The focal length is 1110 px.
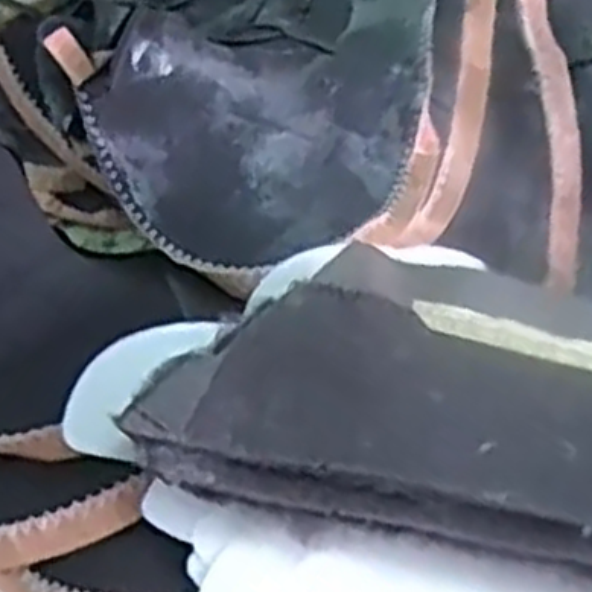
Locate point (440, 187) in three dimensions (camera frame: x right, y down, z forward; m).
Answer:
(0.074, -0.056, 0.578)

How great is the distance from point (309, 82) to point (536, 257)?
14.9cm

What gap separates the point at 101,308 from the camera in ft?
1.651

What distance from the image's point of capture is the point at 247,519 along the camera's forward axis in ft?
1.433

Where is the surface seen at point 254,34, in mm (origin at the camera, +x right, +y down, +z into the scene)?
(-23, -151, 636)

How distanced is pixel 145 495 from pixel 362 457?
88 mm

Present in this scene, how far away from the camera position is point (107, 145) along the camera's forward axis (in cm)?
54.0

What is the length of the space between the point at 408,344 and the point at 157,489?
0.117 metres

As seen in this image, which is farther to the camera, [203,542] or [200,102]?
[200,102]

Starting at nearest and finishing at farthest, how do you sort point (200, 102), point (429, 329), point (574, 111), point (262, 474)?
point (262, 474)
point (429, 329)
point (200, 102)
point (574, 111)

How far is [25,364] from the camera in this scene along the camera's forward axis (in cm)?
47.3

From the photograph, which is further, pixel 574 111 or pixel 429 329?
pixel 574 111

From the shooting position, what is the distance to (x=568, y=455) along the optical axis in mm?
446

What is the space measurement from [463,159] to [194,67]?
0.148 meters

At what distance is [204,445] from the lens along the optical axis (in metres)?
0.418

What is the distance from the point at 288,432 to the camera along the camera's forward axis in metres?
0.425

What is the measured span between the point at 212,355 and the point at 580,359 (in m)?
0.156

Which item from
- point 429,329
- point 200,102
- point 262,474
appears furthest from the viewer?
point 200,102

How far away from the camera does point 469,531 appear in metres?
0.438

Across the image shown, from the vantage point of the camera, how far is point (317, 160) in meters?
0.567

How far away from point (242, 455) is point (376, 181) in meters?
0.198

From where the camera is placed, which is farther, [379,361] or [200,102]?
[200,102]

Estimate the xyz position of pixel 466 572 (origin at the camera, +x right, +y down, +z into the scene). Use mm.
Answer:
(64, 104, 441)
